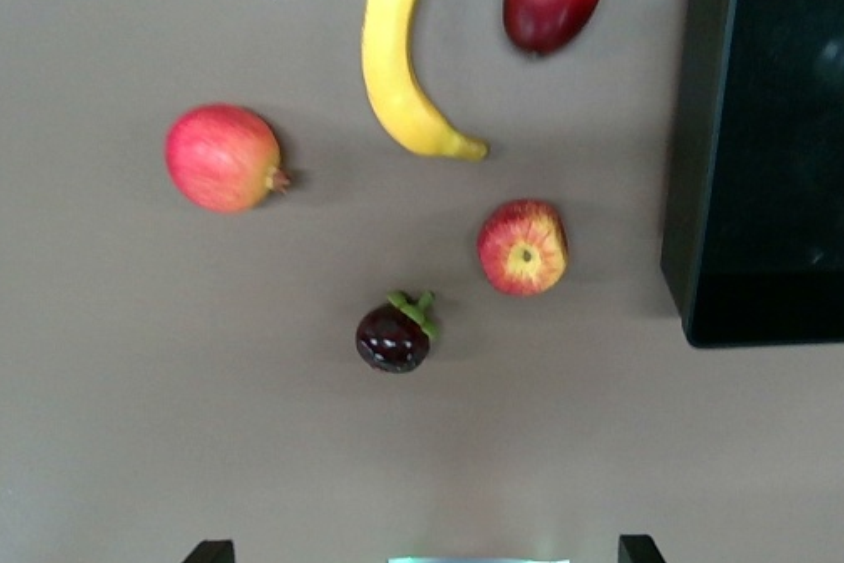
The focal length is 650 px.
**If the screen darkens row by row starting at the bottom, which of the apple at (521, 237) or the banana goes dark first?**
the apple

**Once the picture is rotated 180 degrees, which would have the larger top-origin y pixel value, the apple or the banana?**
the banana

